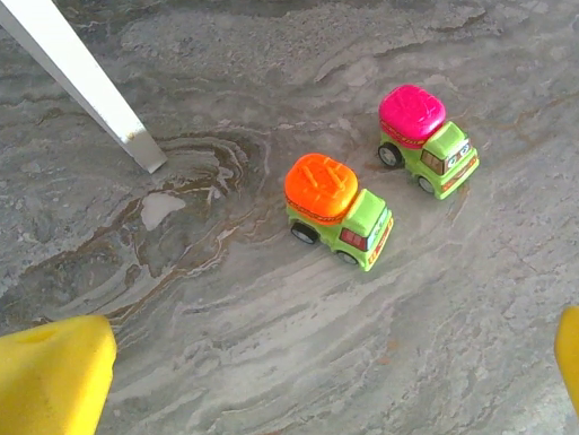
- tool-frame planar fingertip move to the white shelf leg seen at (x=54, y=44): Left 9.3cm, then up 4.6cm
- gripper lateral delta to the magenta-topped car seen at (x=423, y=138): Right 4.2cm
- the orange-topped car seen at (x=336, y=208) ahead of fingertips along the tool axis: 8.9cm
- the white shelf leg seen at (x=54, y=44) camera depth: 14.7cm
